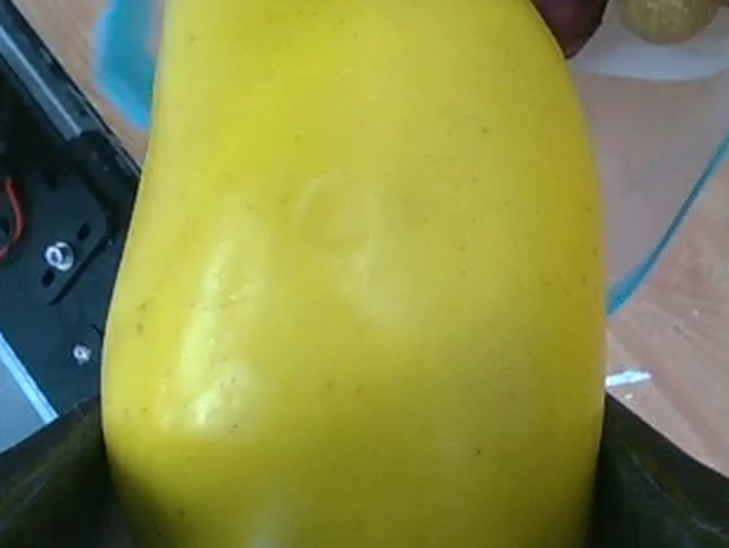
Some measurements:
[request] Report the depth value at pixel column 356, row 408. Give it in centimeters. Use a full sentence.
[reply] The camera sees pixel column 356, row 408 at a depth of 9.9 cm.
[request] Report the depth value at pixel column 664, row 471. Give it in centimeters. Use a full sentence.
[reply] The camera sees pixel column 664, row 471 at a depth of 10.3 cm.
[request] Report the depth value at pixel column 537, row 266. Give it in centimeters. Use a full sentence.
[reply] The camera sees pixel column 537, row 266 at a depth of 10.6 cm.
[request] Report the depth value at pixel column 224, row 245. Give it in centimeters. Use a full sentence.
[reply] The camera sees pixel column 224, row 245 at a depth of 10.2 cm.
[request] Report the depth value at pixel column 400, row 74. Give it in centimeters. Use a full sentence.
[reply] The camera sees pixel column 400, row 74 at a depth of 10.5 cm.
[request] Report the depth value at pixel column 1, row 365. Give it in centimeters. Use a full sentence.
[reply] The camera sees pixel column 1, row 365 at a depth of 50.7 cm.
